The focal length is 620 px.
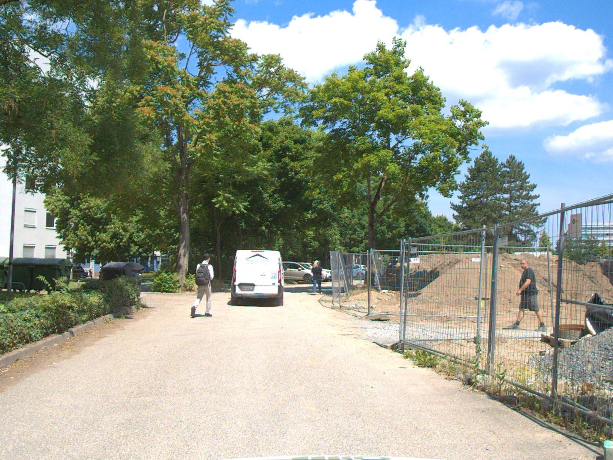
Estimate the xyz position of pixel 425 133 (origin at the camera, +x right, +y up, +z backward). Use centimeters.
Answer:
(525, 404, -2716)

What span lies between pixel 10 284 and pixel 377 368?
19783 mm

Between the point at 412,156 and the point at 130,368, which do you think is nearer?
the point at 130,368

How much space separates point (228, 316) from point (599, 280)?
21399 mm

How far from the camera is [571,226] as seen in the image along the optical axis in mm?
6162

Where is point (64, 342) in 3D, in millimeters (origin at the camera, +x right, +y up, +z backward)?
(-4247, -1885, -10882)

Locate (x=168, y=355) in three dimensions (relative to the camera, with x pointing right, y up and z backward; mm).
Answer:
(-2252, -1951, -10073)

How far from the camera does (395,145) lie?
30944 mm

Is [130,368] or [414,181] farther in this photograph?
[414,181]

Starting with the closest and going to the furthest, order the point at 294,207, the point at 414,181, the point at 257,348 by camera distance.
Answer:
the point at 257,348, the point at 414,181, the point at 294,207

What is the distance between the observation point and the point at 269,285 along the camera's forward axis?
22.3 m

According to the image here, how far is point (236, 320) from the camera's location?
17050 millimetres

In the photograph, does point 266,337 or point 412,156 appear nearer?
point 266,337

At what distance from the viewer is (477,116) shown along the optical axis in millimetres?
29028

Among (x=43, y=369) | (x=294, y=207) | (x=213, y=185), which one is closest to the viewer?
(x=43, y=369)

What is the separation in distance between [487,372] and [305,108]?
81.5 ft

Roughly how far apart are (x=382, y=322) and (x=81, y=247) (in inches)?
1178

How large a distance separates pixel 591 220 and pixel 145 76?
423 inches

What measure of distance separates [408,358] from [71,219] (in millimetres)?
39335

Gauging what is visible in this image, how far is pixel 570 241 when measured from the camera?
6.19m

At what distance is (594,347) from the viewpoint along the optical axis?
1003 cm

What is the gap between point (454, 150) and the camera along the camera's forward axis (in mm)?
27620

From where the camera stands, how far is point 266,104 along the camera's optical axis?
101ft
